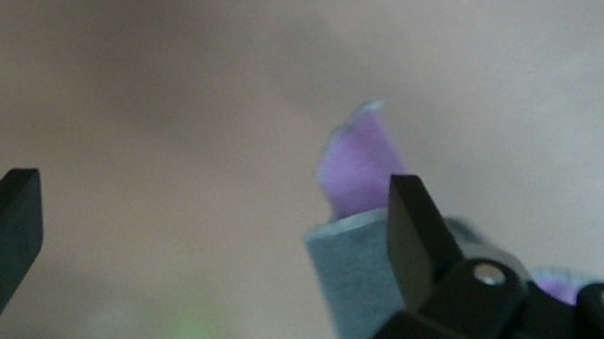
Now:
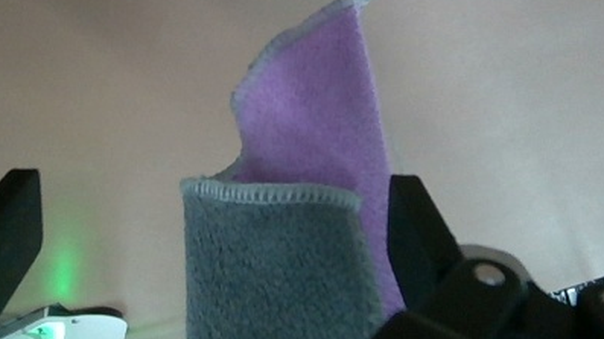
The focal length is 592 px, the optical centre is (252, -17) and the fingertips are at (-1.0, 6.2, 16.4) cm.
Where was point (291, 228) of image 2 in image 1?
[379, 236]
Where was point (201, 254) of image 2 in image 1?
[329, 273]
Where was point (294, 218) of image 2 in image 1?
[379, 229]
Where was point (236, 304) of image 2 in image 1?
[359, 294]
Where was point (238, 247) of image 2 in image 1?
[350, 260]
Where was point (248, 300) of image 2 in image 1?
[364, 289]
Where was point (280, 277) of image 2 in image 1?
[381, 268]
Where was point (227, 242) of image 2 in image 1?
[343, 260]
